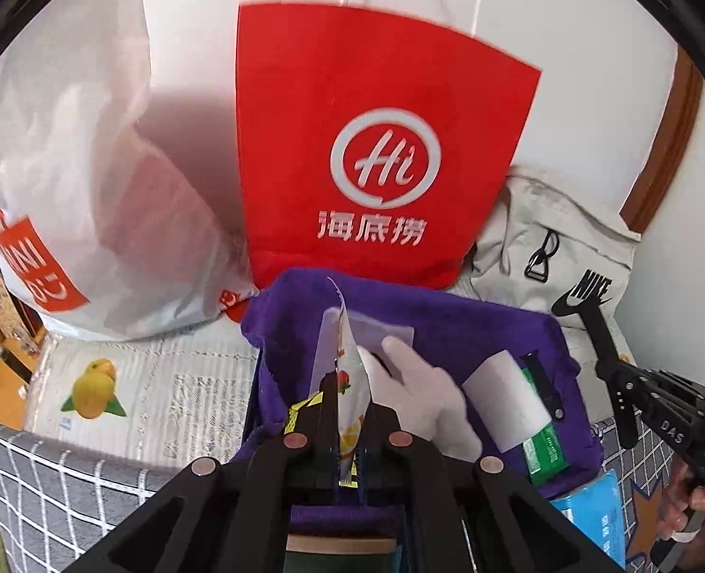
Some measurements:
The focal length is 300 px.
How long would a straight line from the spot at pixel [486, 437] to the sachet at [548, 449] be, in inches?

3.1 inches

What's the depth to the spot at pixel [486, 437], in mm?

225 millimetres

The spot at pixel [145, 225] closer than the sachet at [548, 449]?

yes

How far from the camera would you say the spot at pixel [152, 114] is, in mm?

234 millimetres

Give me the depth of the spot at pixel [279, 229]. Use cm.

25.3 centimetres

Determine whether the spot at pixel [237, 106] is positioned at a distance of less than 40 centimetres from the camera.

yes

